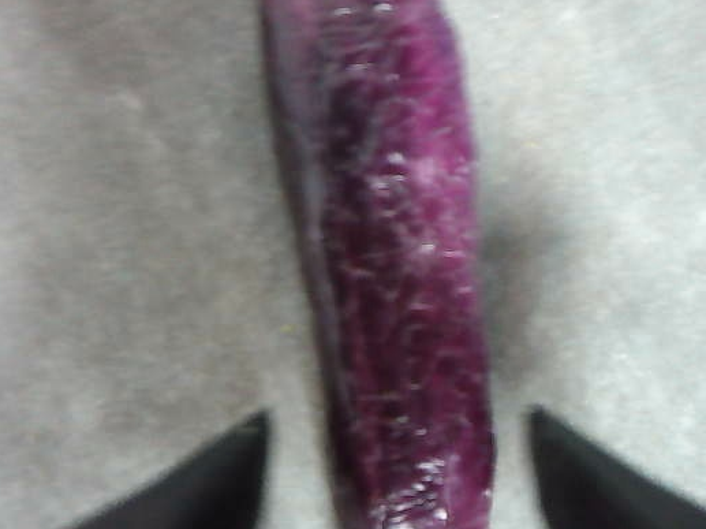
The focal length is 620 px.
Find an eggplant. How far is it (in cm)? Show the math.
Location: (376, 145)
Edge pixels: (314, 311), (477, 287)
Apparent size = √((477 - 314)² + (311 - 287)²) = 165 px
Physical size ≈ 3.2 cm
Distance from the camera = focal length · physical size / apparent size = 620 · 3.2 / 165 = 12.0 cm
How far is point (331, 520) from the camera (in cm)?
8.5
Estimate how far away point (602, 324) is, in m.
0.165
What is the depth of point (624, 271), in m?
0.166
